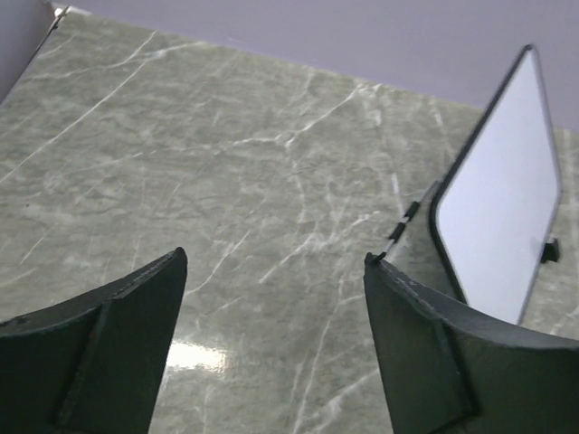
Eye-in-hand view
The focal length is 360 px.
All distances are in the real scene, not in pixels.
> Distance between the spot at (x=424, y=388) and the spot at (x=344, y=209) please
The estimated distance from the spot at (x=344, y=209) to the spot at (x=424, y=388) is 33.6cm.
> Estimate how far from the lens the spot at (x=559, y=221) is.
From the look of it, the spot at (x=559, y=221) is 47.4cm from the camera.
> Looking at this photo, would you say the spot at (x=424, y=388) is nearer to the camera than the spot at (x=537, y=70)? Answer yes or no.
yes
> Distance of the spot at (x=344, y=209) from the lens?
The camera sees the spot at (x=344, y=209) at a depth of 41.4cm.
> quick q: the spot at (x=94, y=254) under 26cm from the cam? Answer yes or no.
no
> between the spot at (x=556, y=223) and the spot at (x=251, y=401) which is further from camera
Between the spot at (x=556, y=223) and the spot at (x=251, y=401), the greater distance from the camera belongs to the spot at (x=556, y=223).
